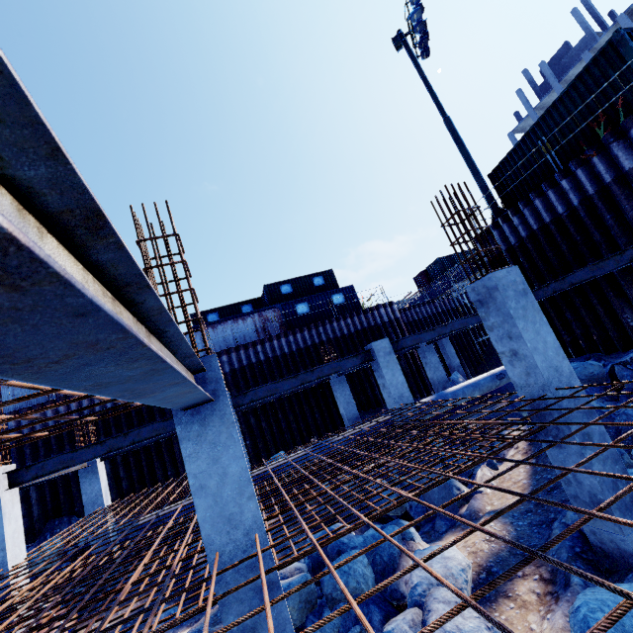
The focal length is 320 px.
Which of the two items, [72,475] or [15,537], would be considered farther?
[72,475]

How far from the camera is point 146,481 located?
1541 centimetres

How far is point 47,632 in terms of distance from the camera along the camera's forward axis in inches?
163

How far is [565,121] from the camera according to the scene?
33.4 feet

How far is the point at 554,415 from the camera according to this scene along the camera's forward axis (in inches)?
187

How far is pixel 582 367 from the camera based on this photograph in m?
9.59

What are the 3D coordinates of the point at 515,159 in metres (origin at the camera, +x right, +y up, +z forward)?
(8.37, 6.59, 13.30)

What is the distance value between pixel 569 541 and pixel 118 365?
725cm

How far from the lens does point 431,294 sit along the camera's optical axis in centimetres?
3778

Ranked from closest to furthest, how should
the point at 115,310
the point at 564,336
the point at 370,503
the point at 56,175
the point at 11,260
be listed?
1. the point at 11,260
2. the point at 56,175
3. the point at 115,310
4. the point at 370,503
5. the point at 564,336

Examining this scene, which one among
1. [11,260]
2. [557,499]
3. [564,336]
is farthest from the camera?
[564,336]

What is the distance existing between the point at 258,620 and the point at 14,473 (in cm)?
741

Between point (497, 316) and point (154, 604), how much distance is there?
5.58m

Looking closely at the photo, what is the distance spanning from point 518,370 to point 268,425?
48.3 feet

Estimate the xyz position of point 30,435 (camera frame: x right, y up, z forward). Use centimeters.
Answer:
(-257, -107, 284)

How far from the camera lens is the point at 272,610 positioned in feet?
10.3

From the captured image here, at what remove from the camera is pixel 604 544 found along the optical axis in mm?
4559

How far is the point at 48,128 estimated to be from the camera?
631 millimetres

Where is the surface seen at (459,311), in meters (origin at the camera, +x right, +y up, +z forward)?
(12.47, 0.47, 27.62)

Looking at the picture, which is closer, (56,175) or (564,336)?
(56,175)

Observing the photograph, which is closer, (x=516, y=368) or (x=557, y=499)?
(x=516, y=368)

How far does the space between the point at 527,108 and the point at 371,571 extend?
62.8 metres

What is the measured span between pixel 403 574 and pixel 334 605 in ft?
16.0
